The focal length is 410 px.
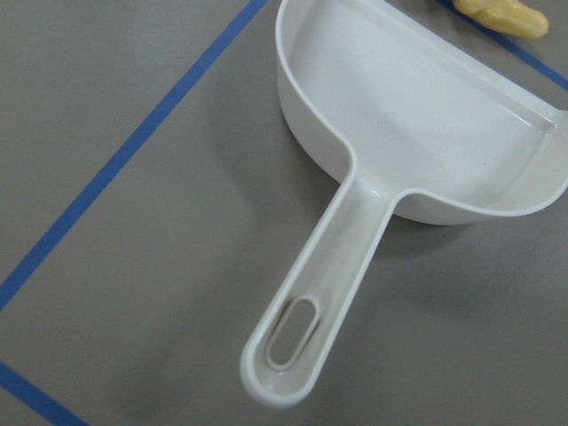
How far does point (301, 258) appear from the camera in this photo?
20.7 centimetres

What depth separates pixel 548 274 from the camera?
0.950ft

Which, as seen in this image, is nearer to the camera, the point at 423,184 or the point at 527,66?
the point at 423,184

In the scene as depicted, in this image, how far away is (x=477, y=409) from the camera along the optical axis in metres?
0.26

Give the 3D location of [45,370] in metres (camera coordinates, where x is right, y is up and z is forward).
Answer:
(-0.134, -0.087, 0.231)

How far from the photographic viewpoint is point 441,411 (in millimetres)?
256

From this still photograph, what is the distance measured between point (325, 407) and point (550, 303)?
173mm

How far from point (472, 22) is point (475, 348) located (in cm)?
25.8

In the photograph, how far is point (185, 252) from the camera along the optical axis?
259mm

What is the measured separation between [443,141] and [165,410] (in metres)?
0.26

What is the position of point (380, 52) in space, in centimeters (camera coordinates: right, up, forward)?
(7.4, 12.5, 31.7)

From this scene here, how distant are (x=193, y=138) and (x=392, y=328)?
0.18 meters

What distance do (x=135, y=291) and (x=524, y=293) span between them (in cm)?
25.8

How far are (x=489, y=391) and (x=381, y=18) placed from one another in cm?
28.0

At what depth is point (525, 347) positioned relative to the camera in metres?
0.27

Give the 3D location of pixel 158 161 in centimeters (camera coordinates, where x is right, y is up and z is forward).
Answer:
(-8.3, 3.5, 27.2)

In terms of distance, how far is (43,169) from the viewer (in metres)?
0.26

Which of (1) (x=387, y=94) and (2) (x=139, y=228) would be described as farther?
(1) (x=387, y=94)

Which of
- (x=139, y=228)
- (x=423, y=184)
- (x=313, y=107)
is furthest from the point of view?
(x=423, y=184)

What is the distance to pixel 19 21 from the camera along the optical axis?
0.28 meters

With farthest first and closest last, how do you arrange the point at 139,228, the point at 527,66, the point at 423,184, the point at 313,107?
the point at 527,66 > the point at 423,184 > the point at 139,228 > the point at 313,107

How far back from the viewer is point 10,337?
23.3cm

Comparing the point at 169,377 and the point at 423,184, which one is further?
the point at 423,184
